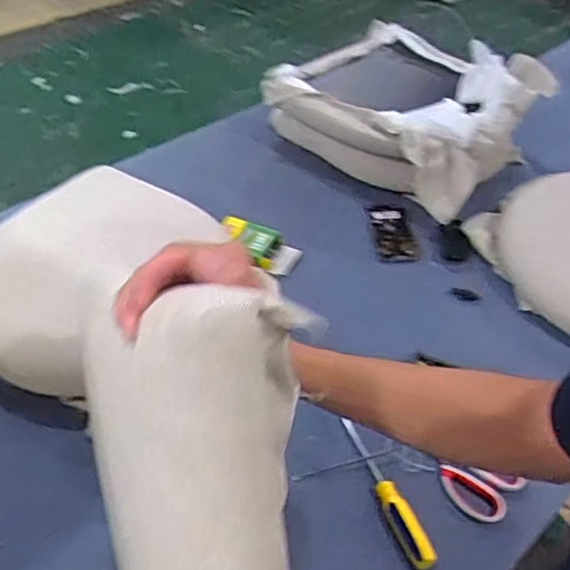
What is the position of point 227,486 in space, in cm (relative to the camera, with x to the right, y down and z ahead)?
(-3.0, 10.7, 32.9)

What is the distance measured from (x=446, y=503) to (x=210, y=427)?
585 millimetres

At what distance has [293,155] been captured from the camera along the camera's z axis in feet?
4.316

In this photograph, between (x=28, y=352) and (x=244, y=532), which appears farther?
(x=28, y=352)

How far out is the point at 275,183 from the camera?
1283 millimetres

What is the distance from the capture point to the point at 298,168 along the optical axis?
51.13 inches

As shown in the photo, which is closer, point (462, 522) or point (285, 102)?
point (462, 522)

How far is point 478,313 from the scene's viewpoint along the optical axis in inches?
40.54

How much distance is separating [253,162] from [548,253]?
2.008 ft

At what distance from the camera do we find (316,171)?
4.228 ft

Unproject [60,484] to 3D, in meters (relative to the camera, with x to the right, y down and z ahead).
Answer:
(-0.281, 0.249, 0.773)

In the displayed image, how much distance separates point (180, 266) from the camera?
0.383 meters

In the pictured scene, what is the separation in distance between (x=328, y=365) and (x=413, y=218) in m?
0.795

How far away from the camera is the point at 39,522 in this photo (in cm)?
74.9

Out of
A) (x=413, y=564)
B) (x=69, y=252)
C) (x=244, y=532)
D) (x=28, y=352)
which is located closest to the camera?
(x=244, y=532)

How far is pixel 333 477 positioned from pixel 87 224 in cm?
57.0

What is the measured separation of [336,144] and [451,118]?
0.752 ft

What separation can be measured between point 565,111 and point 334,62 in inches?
19.99

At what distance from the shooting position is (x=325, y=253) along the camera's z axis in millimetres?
1139

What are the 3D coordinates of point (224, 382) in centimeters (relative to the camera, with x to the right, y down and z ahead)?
(-3.2, 5.2, 32.7)

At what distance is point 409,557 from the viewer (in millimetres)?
761

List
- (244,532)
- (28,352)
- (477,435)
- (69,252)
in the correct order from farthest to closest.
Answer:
(69,252), (28,352), (477,435), (244,532)
